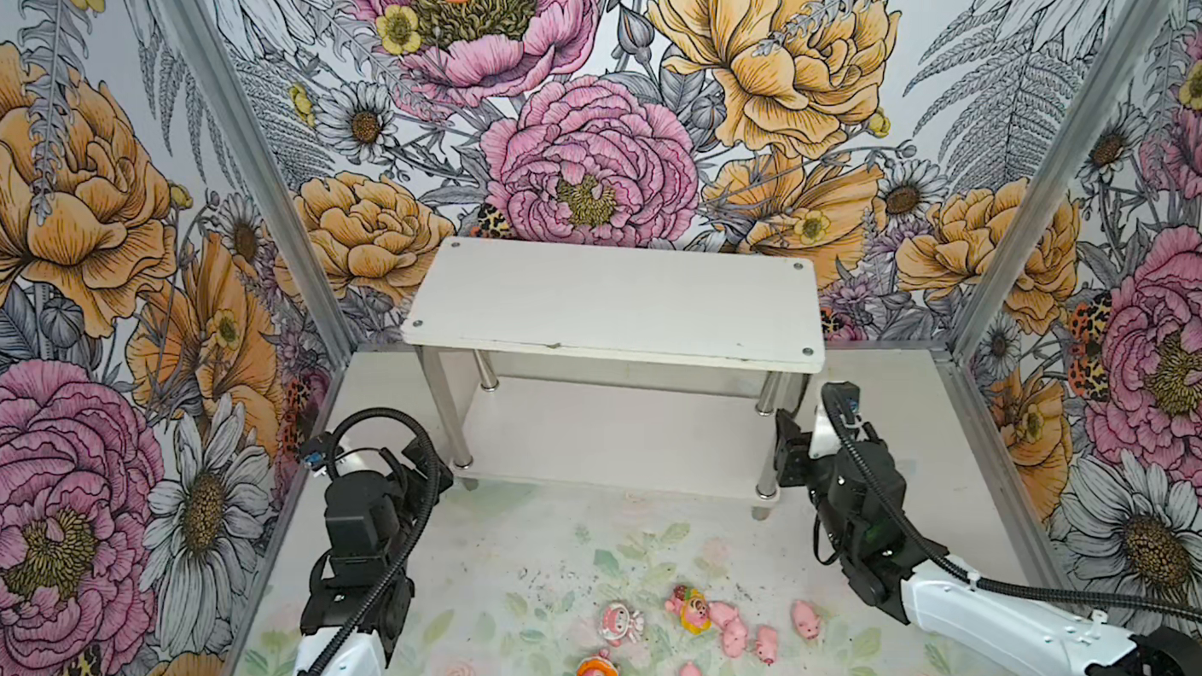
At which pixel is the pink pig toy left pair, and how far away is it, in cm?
(734, 635), 85.3 cm
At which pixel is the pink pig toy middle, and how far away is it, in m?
(768, 638), 0.877 m
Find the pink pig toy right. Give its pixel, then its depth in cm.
(804, 618), 88.3 cm
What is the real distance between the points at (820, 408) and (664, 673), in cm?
40.6
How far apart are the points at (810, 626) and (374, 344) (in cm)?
93.2
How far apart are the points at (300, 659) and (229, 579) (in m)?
0.468
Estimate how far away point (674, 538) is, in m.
0.986
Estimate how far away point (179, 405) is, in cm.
80.7
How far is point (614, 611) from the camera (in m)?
0.871
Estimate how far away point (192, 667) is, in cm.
83.2
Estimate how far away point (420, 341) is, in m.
0.772
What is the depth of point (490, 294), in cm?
81.1
